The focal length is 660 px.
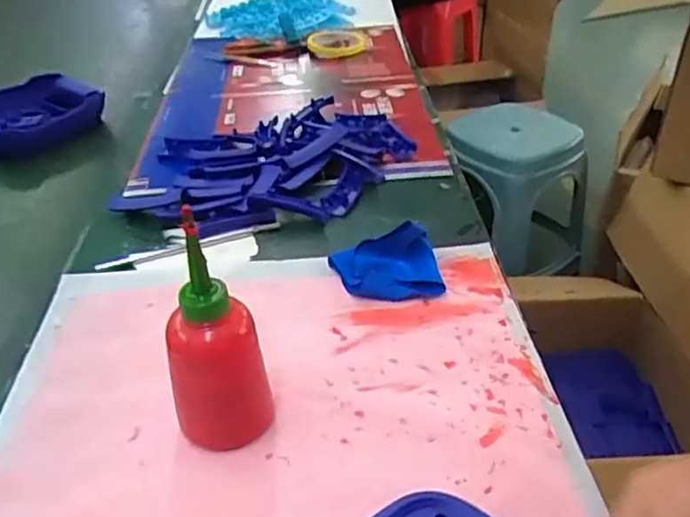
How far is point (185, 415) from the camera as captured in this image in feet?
1.406

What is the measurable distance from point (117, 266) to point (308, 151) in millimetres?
260

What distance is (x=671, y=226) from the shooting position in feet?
4.760

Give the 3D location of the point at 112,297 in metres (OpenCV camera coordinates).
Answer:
(-0.208, 0.034, 0.590)

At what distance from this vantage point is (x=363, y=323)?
551 mm

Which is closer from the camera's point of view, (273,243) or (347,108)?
(273,243)

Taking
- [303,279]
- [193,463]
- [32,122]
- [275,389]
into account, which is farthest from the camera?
[32,122]

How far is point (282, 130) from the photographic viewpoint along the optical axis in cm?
85.3

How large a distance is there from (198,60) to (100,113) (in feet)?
0.777

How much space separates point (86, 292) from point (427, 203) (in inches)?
14.19

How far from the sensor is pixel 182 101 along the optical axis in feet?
3.147

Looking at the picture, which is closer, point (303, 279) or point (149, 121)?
point (303, 279)

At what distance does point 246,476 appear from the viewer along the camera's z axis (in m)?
0.435

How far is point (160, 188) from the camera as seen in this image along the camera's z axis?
2.449 feet

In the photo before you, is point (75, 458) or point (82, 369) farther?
point (82, 369)

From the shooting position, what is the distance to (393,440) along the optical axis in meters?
0.454

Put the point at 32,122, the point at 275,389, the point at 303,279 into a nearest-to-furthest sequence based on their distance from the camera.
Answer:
the point at 275,389, the point at 303,279, the point at 32,122

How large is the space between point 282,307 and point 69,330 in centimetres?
17.9

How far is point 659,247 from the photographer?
145.6 centimetres

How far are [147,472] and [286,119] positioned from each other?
1.777 feet

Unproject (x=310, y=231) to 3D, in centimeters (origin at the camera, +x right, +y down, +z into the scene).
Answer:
(-3.6, -2.8, 68.0)

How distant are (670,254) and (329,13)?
2.990ft

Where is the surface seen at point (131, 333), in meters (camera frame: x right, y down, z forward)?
(-0.179, 0.062, 0.553)
